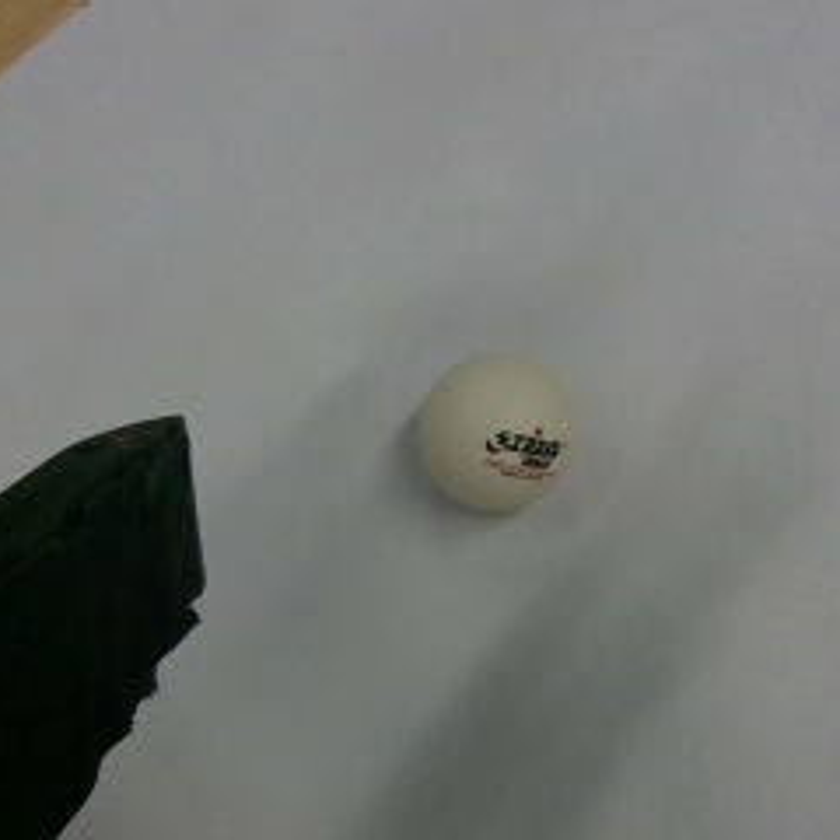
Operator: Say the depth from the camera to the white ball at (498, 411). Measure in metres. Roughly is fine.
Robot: I'd say 0.18 m.
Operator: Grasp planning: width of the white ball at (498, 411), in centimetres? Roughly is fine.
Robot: Probably around 4 cm.
